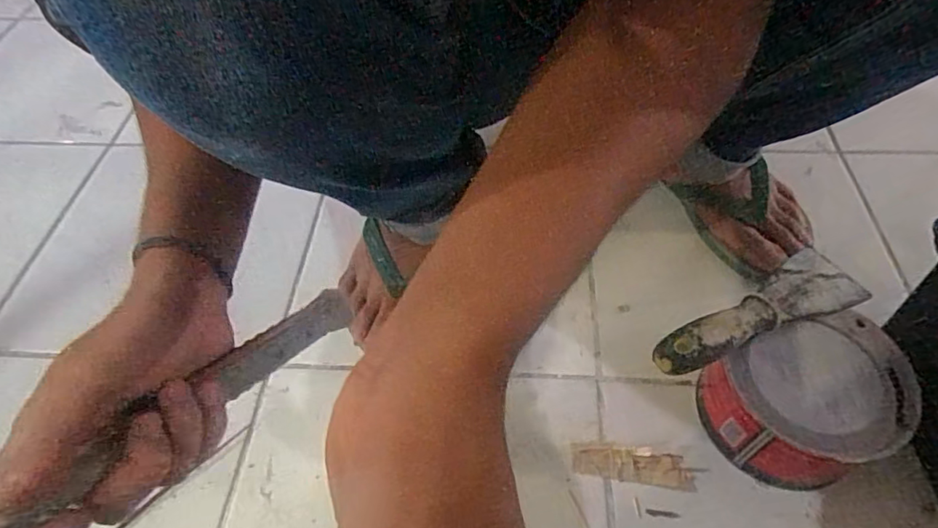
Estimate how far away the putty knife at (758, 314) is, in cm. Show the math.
Edges: (652, 357), (851, 277)
Real size parallel to the image plane ≈ 16.4 cm
Apparent size = √((851 − 652)² + (357 − 277)²) = 214 px
Focal length ≈ 550 px
Depth = focal length × real size / apparent size = 550 × 16.4 / 214 = 42.1 cm
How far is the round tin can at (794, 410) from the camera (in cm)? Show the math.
Edges: (716, 446), (905, 354)
Real size parallel to the image plane ≈ 16.4 cm
Apparent size = √((905 − 716)² + (446 − 354)²) = 210 px
Depth = focal length × real size / apparent size = 550 × 16.4 / 210 = 43.0 cm
